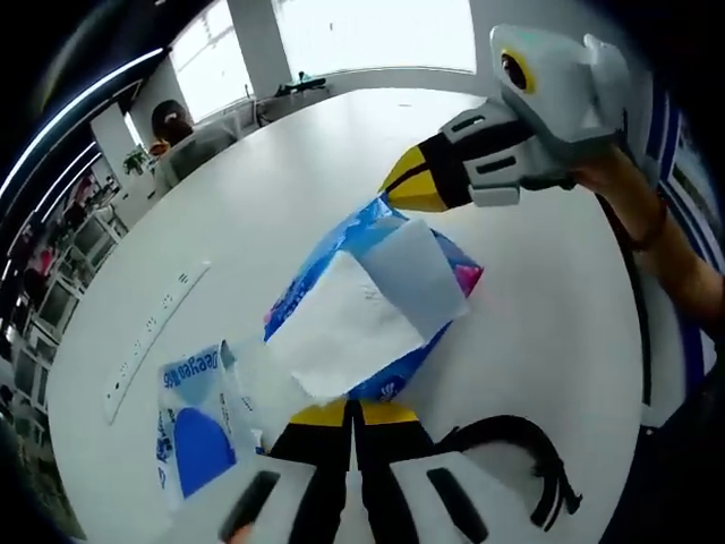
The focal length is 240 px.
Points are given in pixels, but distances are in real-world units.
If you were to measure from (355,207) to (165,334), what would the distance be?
301 mm

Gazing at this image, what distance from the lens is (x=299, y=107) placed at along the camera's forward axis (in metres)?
1.615

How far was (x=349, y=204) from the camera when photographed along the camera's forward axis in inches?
12.25

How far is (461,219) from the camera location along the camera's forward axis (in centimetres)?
26.4

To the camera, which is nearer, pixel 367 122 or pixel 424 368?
pixel 424 368

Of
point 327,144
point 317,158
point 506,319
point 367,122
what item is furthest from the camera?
point 367,122

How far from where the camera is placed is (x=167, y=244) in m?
0.360

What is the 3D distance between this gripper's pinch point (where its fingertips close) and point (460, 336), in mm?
103

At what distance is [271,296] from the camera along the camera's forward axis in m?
0.235

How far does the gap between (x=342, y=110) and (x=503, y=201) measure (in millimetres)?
911

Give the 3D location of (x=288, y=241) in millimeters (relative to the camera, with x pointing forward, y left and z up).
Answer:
(283, 87, 56)

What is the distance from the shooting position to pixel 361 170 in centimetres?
37.1

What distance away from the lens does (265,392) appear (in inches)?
6.90

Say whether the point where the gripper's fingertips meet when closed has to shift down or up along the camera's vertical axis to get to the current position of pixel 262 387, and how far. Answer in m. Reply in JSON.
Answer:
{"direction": "down", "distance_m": 0.034}

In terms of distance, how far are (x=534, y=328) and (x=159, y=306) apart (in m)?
0.456

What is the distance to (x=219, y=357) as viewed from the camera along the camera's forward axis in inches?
6.68

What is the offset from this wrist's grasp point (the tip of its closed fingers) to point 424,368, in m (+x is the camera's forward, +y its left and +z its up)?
(0.046, -0.053, -0.011)

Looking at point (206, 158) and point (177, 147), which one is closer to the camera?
point (177, 147)

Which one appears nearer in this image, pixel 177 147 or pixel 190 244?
pixel 190 244

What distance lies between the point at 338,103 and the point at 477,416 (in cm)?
122.8

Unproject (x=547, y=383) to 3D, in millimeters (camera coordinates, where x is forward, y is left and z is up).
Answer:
(139, -155, -79)

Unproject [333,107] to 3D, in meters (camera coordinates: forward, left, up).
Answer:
(0.837, 0.111, 0.799)

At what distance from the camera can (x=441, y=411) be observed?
149 mm

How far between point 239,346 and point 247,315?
34 mm

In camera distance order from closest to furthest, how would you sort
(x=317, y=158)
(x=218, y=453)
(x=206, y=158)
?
(x=218, y=453) → (x=317, y=158) → (x=206, y=158)

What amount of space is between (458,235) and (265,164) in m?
0.463

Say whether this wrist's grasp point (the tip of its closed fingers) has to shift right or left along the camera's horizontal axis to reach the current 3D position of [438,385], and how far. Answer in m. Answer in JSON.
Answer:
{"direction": "right", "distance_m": 0.062}
